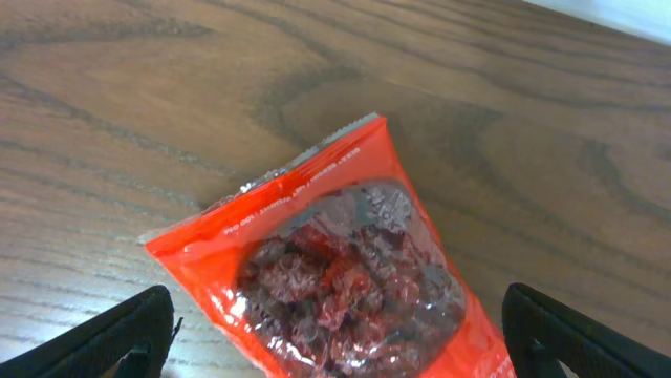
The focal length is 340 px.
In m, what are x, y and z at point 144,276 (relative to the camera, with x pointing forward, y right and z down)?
(0.153, -0.085, 0.040)

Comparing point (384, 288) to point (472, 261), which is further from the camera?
point (472, 261)

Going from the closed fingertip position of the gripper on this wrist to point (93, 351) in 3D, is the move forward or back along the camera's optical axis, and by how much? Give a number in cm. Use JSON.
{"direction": "back", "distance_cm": 2.8}

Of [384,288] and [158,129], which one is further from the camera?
[158,129]

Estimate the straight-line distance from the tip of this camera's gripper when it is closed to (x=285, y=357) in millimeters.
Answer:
44

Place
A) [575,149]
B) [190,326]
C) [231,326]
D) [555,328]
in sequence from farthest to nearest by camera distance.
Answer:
[575,149] → [190,326] → [231,326] → [555,328]

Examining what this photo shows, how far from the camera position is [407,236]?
13.5 cm

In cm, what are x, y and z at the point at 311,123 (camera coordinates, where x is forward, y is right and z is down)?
(16.5, -1.0, -3.1)

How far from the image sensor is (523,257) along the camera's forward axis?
17.1 cm

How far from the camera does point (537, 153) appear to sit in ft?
0.576

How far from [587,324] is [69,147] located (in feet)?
0.647

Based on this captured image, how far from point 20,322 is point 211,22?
0.523ft

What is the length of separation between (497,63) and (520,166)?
55 millimetres

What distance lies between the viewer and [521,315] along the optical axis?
8.3 centimetres

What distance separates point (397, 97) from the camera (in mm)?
171

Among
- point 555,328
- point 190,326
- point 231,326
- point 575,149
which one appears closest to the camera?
point 555,328

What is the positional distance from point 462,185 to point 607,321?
0.103 m

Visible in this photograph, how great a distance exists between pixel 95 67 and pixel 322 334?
157mm

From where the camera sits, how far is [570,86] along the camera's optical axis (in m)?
0.180

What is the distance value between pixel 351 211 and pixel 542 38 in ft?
0.477

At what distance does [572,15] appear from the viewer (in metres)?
0.184

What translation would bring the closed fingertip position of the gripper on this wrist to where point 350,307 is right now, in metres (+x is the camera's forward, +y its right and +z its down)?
(0.032, 0.007, 0.010)

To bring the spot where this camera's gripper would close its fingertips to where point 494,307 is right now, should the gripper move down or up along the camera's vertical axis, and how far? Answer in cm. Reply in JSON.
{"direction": "down", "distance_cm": 2.4}

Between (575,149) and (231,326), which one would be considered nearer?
(231,326)

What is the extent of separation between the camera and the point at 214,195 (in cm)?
15.8

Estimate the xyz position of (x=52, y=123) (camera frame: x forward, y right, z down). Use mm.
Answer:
(154, -128, -29)

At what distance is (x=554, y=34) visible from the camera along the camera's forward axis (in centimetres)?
18.2
